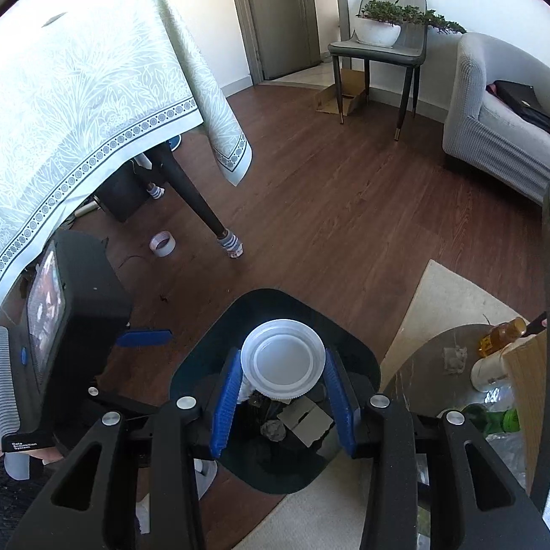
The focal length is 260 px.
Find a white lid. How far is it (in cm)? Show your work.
Pixel: (281, 354)
Edges: (283, 319), (283, 398)
Size in pixels = 398 - 319 = 79 px
Real size ~ 3.9 cm
Distance from the camera = focal length * real size / size in pixels = 260 * 3.9 / 79 = 12.8 cm
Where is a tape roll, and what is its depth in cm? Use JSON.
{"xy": [161, 243], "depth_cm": 79.9}
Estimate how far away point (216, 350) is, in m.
0.364
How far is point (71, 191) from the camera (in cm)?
25.5
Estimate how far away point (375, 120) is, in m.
1.097
